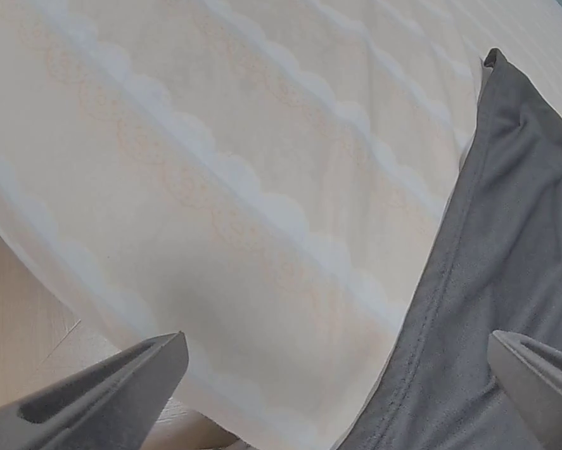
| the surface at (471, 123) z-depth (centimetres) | 23.0 |
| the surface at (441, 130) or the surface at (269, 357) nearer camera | surface at (269, 357) |
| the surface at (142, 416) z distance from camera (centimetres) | 8.1 |
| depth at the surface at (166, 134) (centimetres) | 14.6 |
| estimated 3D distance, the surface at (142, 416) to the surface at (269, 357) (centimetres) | 6.8 |
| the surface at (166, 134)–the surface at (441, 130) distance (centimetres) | 18.4 |
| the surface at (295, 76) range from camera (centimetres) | 17.9 |
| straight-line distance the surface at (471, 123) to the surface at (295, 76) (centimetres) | 15.6 |
